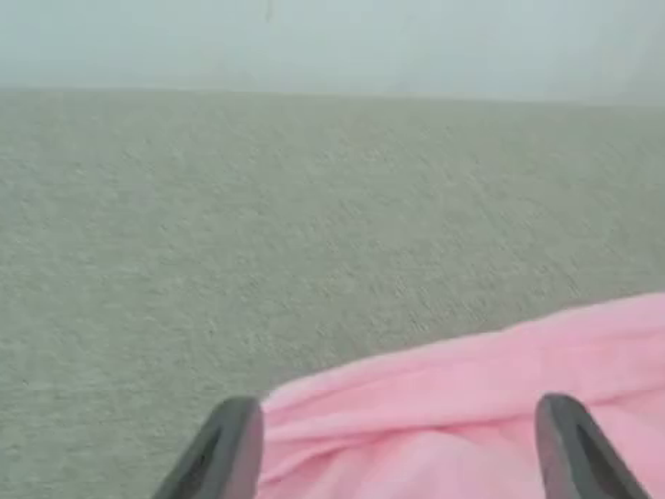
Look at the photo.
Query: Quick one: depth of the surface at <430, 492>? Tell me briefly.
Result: Somewhere near 171 millimeters.
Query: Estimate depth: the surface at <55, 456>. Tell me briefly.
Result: The camera is 214 millimeters from the surface at <55, 456>.
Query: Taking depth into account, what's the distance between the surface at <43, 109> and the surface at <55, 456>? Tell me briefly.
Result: Around 211 millimeters.
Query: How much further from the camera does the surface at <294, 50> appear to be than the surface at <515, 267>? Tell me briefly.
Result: Depth difference is 242 millimeters.
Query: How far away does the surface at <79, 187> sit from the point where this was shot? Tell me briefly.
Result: That's 317 millimeters.
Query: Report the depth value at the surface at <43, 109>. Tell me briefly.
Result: Approximately 371 millimeters.
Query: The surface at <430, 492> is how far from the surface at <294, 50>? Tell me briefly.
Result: Straight line: 441 millimeters.
